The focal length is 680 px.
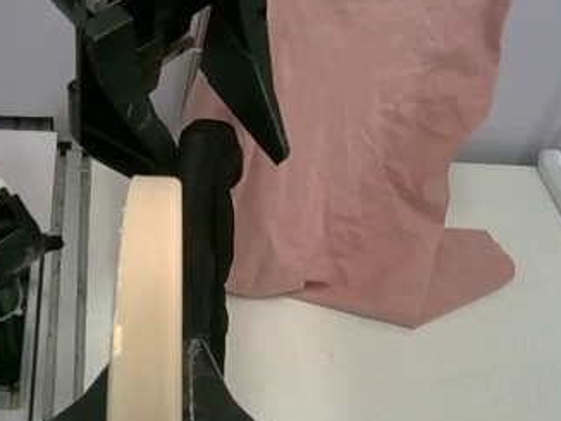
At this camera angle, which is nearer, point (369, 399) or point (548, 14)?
point (369, 399)

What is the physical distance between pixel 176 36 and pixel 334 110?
0.346 metres

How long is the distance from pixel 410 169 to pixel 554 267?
271 millimetres

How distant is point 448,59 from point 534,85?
0.314 m

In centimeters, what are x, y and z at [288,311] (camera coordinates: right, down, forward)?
(0.8, 11.5, 76.4)

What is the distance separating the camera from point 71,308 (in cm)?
70.3

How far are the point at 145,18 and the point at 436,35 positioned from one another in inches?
18.28

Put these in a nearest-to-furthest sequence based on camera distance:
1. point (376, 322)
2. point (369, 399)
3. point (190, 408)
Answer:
point (190, 408), point (369, 399), point (376, 322)

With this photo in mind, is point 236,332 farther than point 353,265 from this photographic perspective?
No

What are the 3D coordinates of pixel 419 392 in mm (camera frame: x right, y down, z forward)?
(146, 195, 723)

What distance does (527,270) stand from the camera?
0.899 metres

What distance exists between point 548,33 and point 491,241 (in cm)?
28.4

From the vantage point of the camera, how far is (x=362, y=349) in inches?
29.47

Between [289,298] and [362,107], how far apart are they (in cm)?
22.6

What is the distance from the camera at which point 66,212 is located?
80.8cm

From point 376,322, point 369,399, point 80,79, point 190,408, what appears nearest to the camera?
point 190,408

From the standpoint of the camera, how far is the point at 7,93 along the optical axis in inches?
33.87

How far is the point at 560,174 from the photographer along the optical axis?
1034mm

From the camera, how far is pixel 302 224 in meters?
0.718

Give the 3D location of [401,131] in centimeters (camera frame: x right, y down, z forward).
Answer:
(13.0, -8.5, 77.0)

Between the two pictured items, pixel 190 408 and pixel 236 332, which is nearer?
pixel 190 408

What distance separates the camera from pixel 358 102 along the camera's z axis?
2.319 ft

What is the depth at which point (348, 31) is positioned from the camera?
0.629 meters
